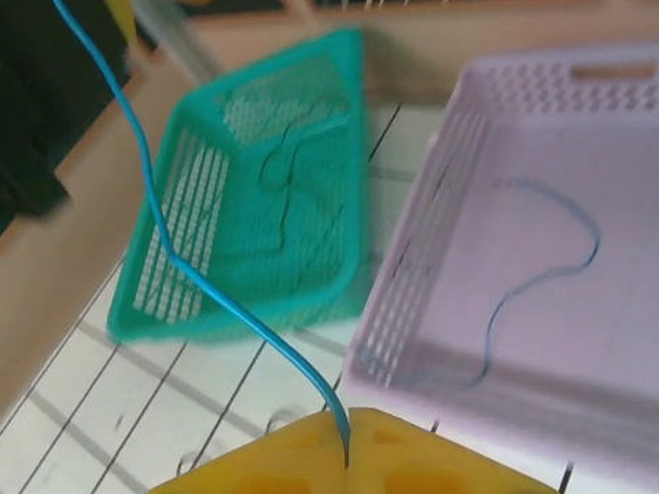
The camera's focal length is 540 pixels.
Let me know the depth of the point at 643,128. (in inches) Round it. Say it as you would aloud. Answer: nineteen inches
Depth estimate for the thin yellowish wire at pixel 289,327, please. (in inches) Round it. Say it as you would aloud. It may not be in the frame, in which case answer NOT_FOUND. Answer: NOT_FOUND
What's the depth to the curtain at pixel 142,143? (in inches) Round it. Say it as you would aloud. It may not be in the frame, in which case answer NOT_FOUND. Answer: NOT_FOUND
Give the pixel coordinates of a lilac basket. It may not be in the frame, in which case answer NOT_FOUND. Answer: 610,70
